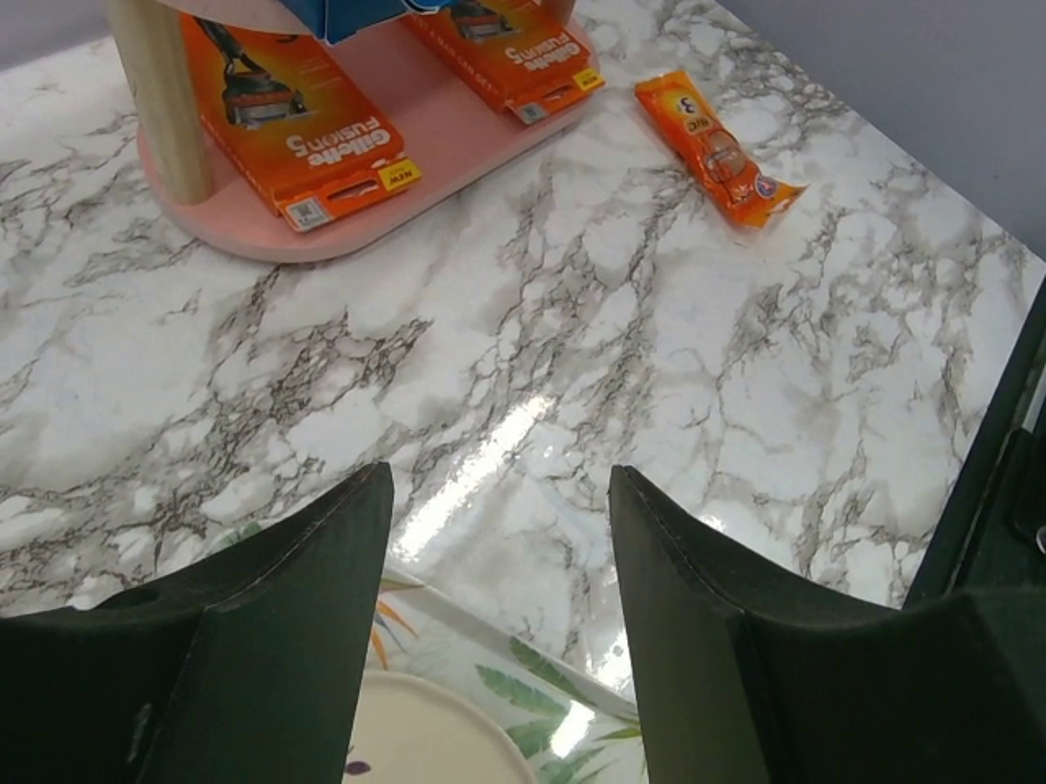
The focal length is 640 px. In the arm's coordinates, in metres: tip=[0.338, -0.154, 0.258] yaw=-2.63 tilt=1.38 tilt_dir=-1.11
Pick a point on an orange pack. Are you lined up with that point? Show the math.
Orange pack: at (317, 151)
Where the gripper would land, going straight down: (411, 632)
Offset right in the image: about -0.088 m
Offset up in the image: about 0.282 m
Image right, in the arm's axes = (cos(yaw), sin(yaw)) = (cos(-2.63), sin(-2.63)) = (-0.872, -0.490)
Image up, in the arm's axes = (-sin(yaw), cos(yaw)) = (0.490, -0.872)
Move = offset right * image right + offset up * image up = -0.088 * (-0.872, -0.490) + 0.282 * (0.490, -0.872) = (0.215, -0.203) m
New position = tip + move = (0.338, -0.154) + (0.215, -0.203) = (0.553, -0.357) m
Distance to move = sqrt(0.215^2 + (-0.203)^2) = 0.296 m
Lined up (within 0.02 m)? 0.296 >= 0.02, so no
